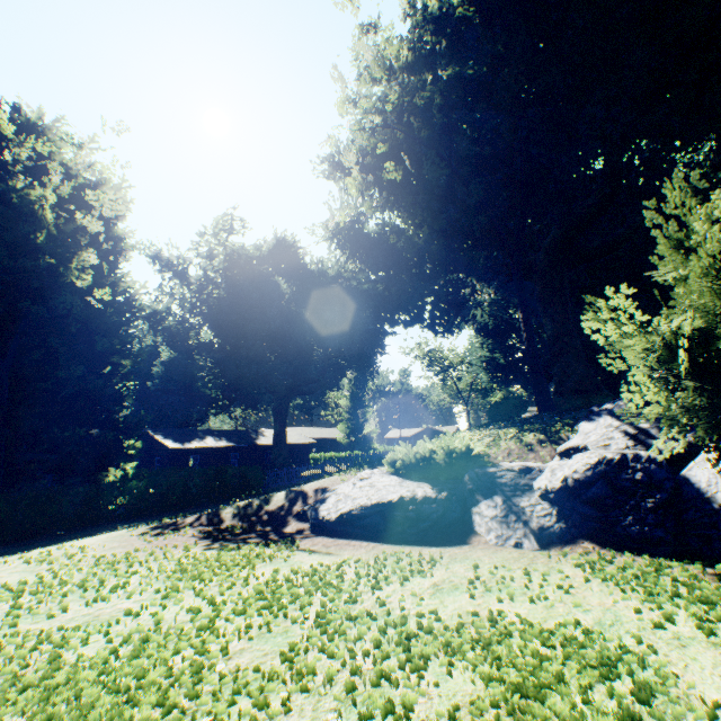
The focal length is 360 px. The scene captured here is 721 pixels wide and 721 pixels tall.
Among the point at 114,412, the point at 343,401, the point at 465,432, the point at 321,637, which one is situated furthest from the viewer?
the point at 343,401

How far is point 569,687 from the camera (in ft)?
10.1

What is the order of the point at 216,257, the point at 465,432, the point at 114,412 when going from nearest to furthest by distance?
1. the point at 465,432
2. the point at 114,412
3. the point at 216,257

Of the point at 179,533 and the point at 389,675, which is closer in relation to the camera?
the point at 389,675

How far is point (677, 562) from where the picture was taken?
576 cm

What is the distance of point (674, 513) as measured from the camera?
20.9 ft

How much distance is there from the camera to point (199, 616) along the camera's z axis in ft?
15.8

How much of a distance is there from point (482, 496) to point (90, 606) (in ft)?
24.4

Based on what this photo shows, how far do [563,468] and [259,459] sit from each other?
1688 inches

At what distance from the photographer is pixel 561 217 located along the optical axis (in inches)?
826

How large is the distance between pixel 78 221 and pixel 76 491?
11.9 m

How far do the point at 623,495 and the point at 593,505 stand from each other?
59 centimetres

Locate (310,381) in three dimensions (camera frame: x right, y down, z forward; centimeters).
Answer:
(-582, 242, 4184)

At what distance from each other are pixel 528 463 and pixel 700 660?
5699 millimetres

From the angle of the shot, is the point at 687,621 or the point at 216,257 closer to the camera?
the point at 687,621

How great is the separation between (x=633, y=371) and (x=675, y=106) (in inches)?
725

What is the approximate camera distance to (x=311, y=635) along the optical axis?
406 centimetres

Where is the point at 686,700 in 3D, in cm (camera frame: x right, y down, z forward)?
(264, 275, 292)

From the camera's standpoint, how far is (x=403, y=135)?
73.7ft

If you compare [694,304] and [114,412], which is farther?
[114,412]

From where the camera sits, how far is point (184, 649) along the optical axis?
13.2 ft

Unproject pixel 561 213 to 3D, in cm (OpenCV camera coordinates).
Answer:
(1168, -854, 2094)

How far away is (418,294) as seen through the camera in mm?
26547
